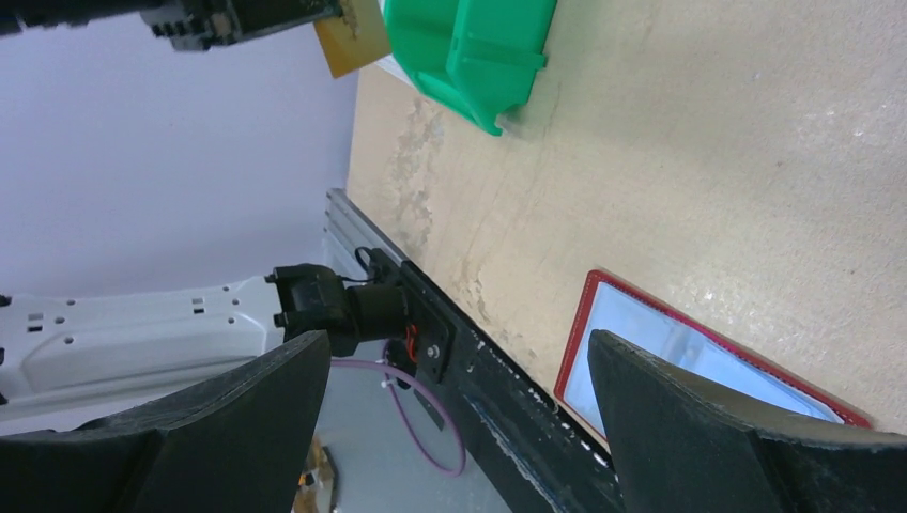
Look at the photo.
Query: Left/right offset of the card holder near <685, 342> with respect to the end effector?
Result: 124 mm to the right
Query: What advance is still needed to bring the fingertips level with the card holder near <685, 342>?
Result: Approx. 59 mm
